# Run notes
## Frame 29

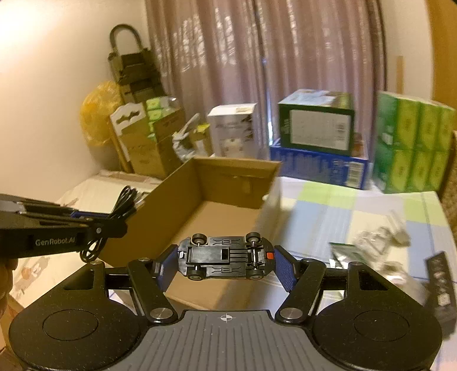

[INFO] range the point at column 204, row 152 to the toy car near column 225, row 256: 47 inches
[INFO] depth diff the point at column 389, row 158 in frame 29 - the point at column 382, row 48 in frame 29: -19 inches
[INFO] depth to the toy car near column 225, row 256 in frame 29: 5 inches
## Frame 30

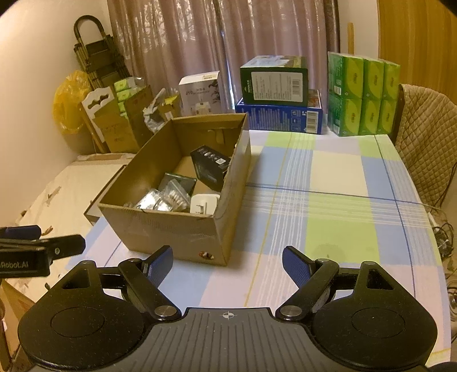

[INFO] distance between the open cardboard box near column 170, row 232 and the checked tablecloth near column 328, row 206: 13 inches
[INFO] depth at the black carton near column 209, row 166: 17 inches
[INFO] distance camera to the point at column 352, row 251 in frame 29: 14 inches
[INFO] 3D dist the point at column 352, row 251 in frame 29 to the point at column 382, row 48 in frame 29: 54 inches
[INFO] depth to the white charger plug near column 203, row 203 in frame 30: 16 inches
